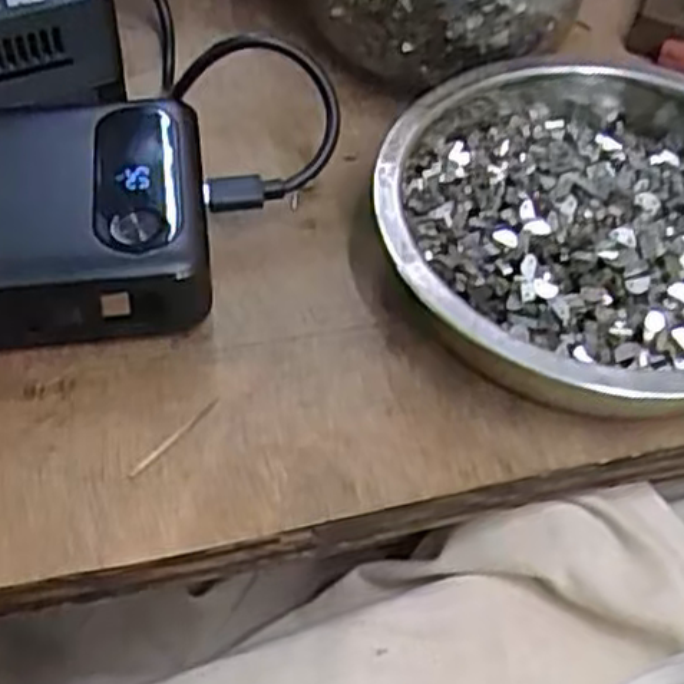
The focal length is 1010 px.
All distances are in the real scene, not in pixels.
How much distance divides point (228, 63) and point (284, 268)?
0.089 m

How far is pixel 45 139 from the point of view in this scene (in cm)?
27.6

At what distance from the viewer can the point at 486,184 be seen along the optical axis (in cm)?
27.1

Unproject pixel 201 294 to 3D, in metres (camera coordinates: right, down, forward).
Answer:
(-0.036, -0.012, 0.257)

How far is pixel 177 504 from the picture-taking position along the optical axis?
0.780ft

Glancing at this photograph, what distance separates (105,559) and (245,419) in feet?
0.156

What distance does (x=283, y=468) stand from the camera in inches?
9.63

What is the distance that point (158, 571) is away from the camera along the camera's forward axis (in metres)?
0.233

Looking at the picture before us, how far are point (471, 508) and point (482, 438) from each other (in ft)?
0.056

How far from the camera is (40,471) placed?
0.241 metres

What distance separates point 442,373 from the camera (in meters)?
0.263

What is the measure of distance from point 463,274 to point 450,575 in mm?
80

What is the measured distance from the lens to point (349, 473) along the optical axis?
0.244 metres

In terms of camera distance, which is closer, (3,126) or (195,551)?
(195,551)

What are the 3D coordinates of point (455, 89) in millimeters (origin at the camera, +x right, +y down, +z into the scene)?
(33, -74, 294)

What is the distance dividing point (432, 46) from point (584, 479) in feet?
0.447

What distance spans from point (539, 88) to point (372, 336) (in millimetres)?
102

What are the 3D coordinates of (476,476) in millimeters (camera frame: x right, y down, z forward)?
(32, 32, 245)

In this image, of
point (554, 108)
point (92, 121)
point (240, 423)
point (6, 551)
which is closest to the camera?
point (6, 551)

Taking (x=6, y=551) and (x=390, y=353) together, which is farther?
(x=390, y=353)

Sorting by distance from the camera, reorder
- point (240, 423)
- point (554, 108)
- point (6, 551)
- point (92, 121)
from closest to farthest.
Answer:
point (6, 551) < point (240, 423) < point (92, 121) < point (554, 108)

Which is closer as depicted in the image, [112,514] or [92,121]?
[112,514]

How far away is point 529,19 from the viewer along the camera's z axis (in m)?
0.297
